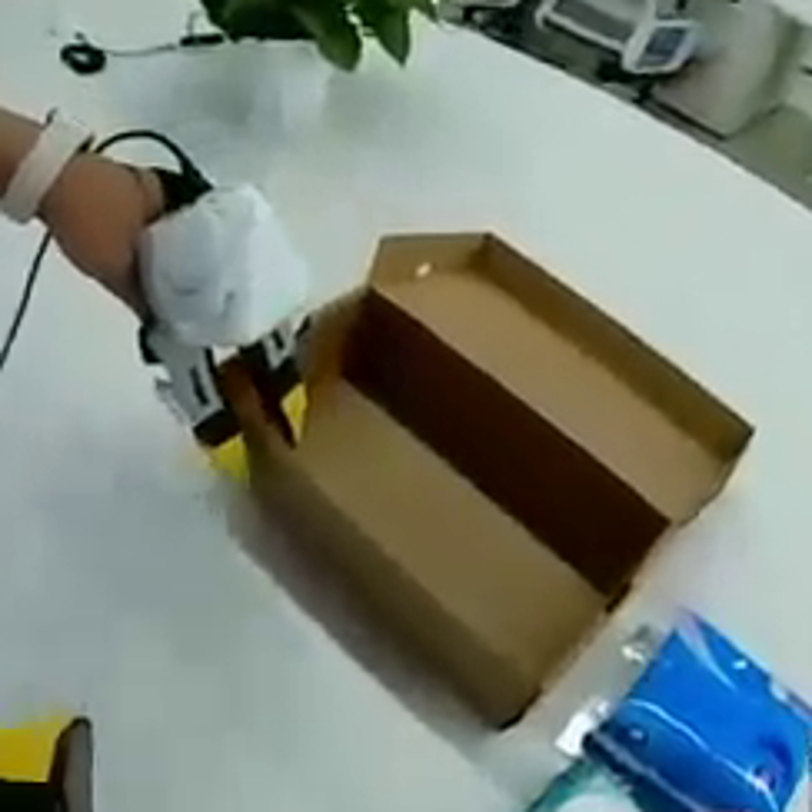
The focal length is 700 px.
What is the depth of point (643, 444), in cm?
54.0
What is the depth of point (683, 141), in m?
1.037
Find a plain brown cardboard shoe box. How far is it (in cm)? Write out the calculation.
Location: (500, 450)
Opposite edges: (321, 314), (630, 583)
Apparent size = √((630 - 321)² + (583 - 314)²) = 410 px
Real size ≈ 30.1 cm
Depth = focal length × real size / apparent size = 700 × 30.1 / 410 = 51.4 cm
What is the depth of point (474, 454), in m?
0.527
